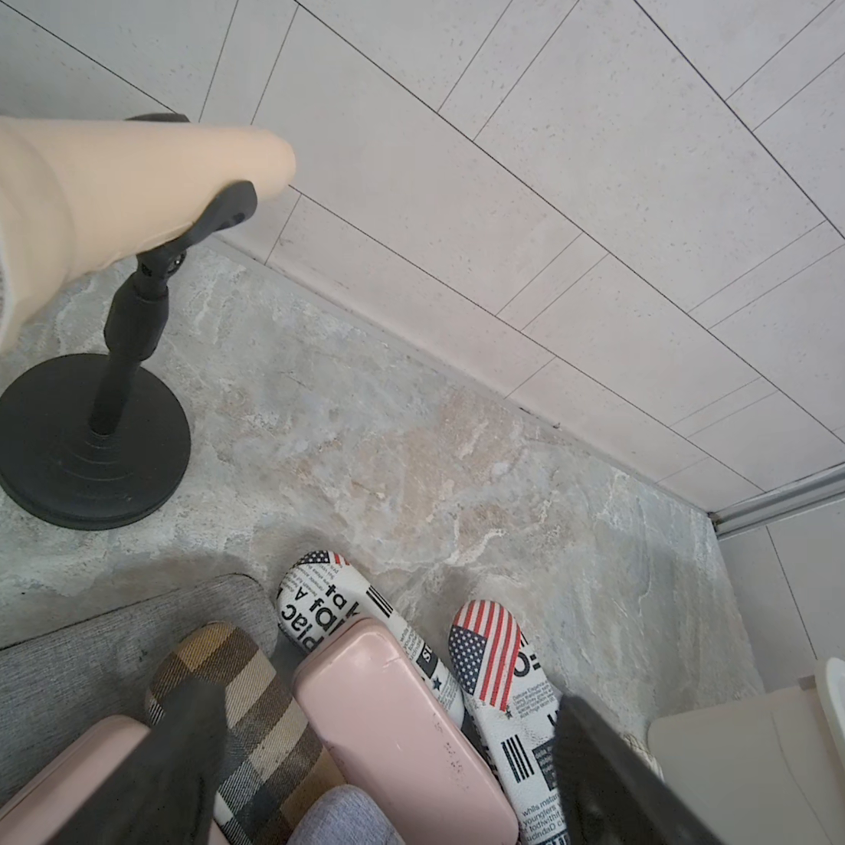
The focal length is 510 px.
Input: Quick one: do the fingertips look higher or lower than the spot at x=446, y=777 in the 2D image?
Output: In the 2D image, the fingertips appear higher than the spot at x=446, y=777.
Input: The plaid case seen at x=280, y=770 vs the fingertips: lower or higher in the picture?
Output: The plaid case seen at x=280, y=770 is lower in the picture.
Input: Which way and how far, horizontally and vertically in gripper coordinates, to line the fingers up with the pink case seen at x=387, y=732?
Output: The alignment correction needed for the pink case seen at x=387, y=732 in gripper coordinates is 0.4 centimetres left and 20.9 centimetres down.
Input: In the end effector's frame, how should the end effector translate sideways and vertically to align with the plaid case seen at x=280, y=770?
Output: It's 5.8 centimetres left and 18.5 centimetres down in the gripper's frame.
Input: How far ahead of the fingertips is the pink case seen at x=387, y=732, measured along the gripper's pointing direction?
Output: Around 12.8 centimetres forward.
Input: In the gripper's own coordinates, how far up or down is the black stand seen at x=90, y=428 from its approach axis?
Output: Move the gripper 6.5 centimetres down.
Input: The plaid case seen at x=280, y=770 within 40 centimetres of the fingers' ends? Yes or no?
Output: Yes
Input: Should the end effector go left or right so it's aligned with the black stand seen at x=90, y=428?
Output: Left, I think.
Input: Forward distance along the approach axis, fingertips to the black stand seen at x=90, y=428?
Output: About 21.5 centimetres.
